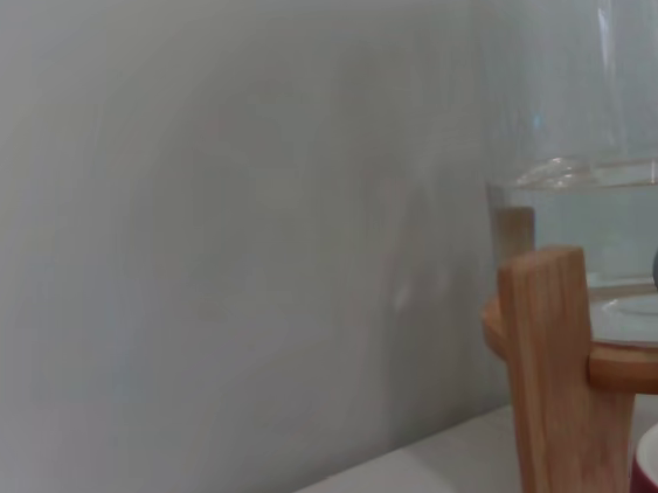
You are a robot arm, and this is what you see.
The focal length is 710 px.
Prompt: How far is the wooden stand at (553, 376) from where the picture was taken? Give it in cm. Return JSON.
Response: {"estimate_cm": 25.1}

Prompt: Which is farther out, point (413, 35) or point (127, 43)? Return JSON.
Response: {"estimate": "point (413, 35)"}

Prompt: Estimate the true distance between the wooden stand at (553, 376) and point (413, 35). Give it in cm. Return JSON.
Response: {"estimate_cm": 23.9}

Prompt: Which of these is closer to the viewer: point (201, 268) or point (573, 491)? Return JSON.
Response: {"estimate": "point (573, 491)"}

Prompt: Would point (435, 85) be more than 100 centimetres from the camera in this shot? Return JSON.
Response: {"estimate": false}

Prompt: For this image, determine the depth of point (381, 247). Give it in cm. Return JSON.
Response: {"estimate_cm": 42.3}

Prompt: how far away is point (254, 353) from the camera in this shot
Give it in cm. Return JSON.
Response: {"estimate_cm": 38.8}

